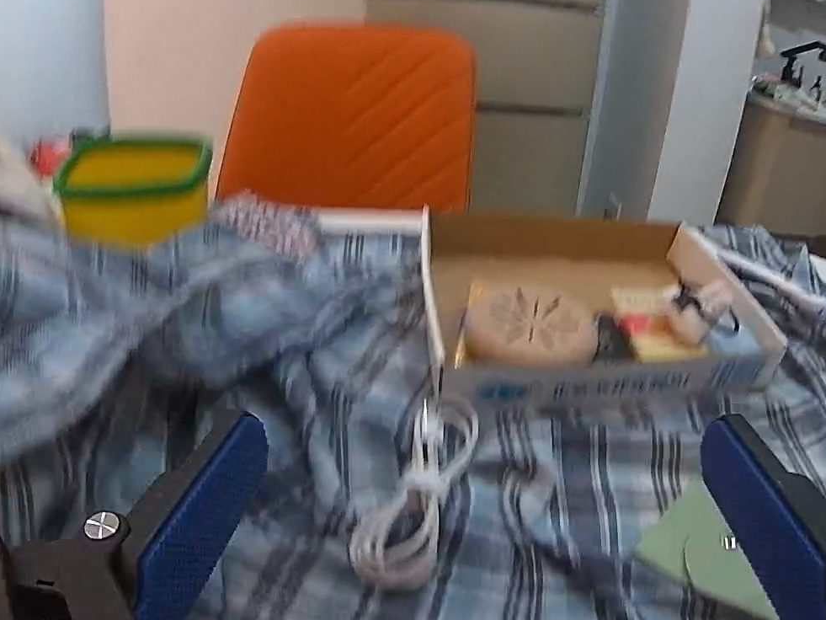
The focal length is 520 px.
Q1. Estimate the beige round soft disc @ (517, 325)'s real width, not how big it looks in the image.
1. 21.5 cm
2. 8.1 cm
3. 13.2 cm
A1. 2

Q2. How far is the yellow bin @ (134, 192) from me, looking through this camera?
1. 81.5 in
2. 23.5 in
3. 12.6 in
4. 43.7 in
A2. 3

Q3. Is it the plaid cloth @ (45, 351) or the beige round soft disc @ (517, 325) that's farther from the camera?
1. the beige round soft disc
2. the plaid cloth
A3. 1

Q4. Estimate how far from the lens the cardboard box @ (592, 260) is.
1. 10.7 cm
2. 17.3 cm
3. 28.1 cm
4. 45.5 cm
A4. 4

